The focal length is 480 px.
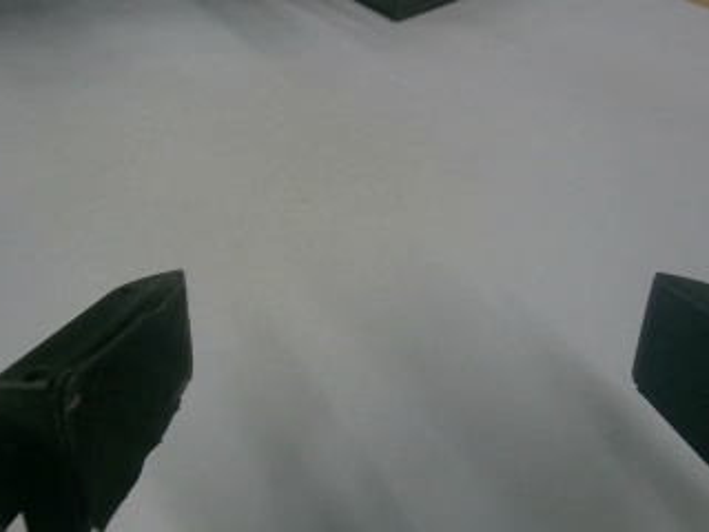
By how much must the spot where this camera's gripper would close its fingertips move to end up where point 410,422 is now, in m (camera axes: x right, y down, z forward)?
(0.007, 0.041, 0.035)

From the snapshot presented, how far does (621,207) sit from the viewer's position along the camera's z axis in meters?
0.206

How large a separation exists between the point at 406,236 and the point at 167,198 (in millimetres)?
107

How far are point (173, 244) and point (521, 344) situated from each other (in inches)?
5.47

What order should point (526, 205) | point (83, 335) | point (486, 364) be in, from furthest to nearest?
point (526, 205) > point (486, 364) > point (83, 335)

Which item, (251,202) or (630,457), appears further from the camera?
(251,202)

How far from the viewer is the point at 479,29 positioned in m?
0.315

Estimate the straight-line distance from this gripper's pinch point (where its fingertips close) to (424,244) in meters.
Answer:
0.085

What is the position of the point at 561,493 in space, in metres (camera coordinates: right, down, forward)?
(0.058, 0.064, 0.134)

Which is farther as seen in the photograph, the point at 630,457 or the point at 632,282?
the point at 632,282

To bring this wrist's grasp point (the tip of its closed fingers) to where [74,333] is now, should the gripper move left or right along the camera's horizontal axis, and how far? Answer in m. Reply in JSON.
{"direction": "left", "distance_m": 0.049}

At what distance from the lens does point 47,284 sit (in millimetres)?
184

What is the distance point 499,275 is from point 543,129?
0.103 meters

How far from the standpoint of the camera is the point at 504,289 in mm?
179

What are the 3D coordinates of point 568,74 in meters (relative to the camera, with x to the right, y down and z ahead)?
(0.125, -0.112, 0.278)

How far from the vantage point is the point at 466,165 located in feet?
0.741

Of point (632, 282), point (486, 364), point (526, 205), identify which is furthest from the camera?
point (526, 205)

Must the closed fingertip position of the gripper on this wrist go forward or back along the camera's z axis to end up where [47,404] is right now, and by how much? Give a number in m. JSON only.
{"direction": "back", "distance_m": 0.057}

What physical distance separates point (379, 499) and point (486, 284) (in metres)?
0.086

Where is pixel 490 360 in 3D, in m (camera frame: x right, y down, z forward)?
(0.046, 0.032, 0.160)

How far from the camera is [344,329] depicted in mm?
169

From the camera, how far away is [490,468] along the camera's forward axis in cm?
13.8

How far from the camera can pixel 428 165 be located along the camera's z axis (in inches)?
8.90

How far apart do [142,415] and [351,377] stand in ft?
0.299

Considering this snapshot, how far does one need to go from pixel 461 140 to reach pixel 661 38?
0.180 metres

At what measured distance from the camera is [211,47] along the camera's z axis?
11.91 inches

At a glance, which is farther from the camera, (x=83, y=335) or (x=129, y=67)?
(x=129, y=67)
